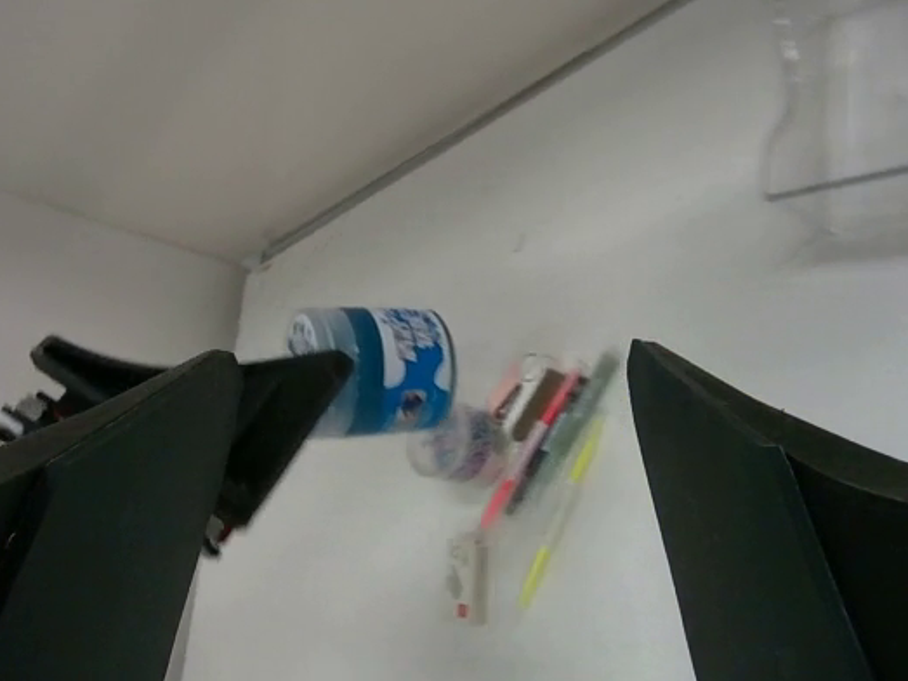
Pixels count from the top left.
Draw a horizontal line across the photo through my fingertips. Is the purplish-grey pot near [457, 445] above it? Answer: No.
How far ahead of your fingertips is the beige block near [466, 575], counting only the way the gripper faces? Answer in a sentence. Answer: Looking down the gripper's axis, the fingertips are behind the beige block near [466, 575] by 2.5 in.
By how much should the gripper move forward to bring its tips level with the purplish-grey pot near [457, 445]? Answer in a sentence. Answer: The axial distance from the jaws to the purplish-grey pot near [457, 445] is 5.4 in.
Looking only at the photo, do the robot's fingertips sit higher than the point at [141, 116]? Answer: No.
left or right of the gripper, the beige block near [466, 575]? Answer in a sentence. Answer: With the gripper as reference, the beige block near [466, 575] sits to the right.
